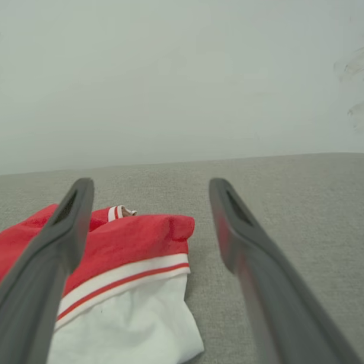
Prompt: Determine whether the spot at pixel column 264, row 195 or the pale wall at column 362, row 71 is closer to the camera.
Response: The spot at pixel column 264, row 195 is nearer.

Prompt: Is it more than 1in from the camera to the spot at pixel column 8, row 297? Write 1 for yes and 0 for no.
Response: 1

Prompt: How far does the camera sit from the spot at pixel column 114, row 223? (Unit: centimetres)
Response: About 23cm.

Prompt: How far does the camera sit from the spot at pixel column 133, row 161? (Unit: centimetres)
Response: I'd say 69cm.

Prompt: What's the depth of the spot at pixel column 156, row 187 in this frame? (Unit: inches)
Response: Roughly 16in from the viewpoint.

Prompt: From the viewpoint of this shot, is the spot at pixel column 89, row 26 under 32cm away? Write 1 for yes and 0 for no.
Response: 0

